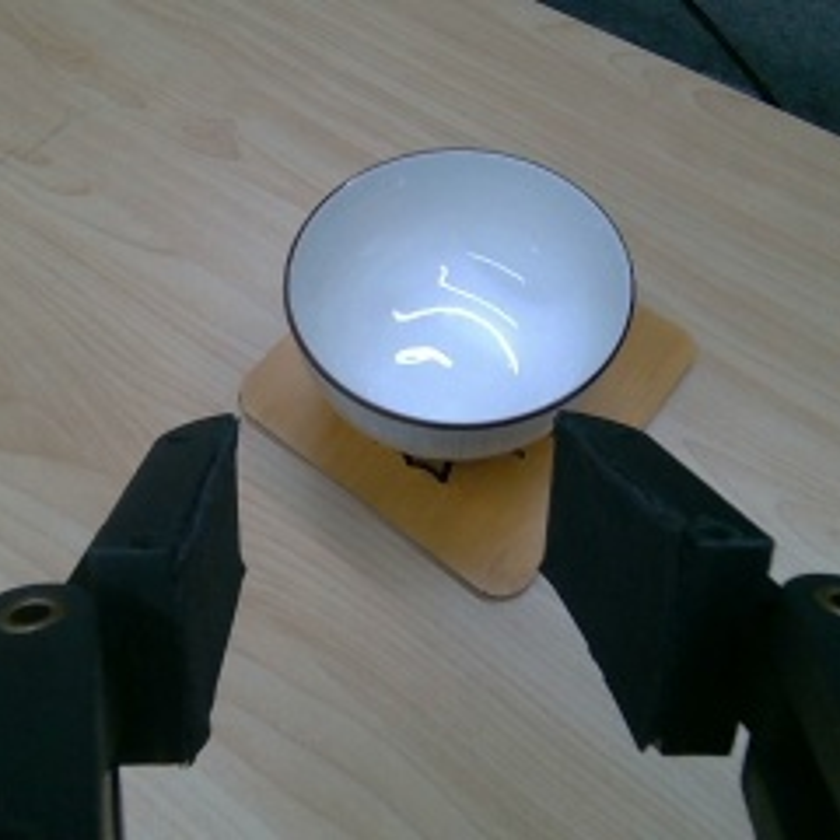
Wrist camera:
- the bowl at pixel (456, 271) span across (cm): 11
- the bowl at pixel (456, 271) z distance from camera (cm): 27
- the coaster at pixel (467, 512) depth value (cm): 29
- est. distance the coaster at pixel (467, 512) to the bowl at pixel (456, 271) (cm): 9
